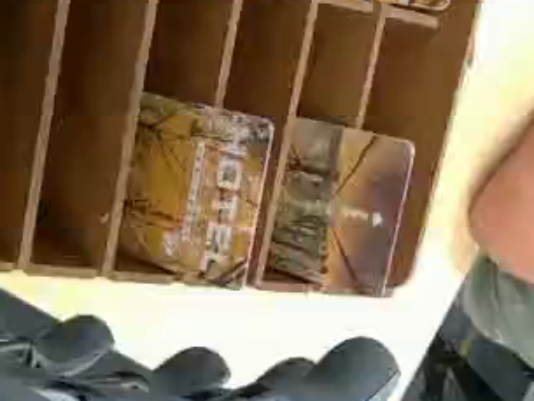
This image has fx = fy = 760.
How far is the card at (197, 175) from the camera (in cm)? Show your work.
True size ~ 5.4 cm
Edge pixels: (180, 274), (209, 108)
Size in the image = sqrt((209 - 180)**2 + (274 - 108)**2) = 169 px
Depth = focal length * true size / size in the image = 760 * 5.4 / 169 = 24.3 cm
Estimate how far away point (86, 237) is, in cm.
24.5
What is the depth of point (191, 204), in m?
0.24
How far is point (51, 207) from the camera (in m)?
0.26
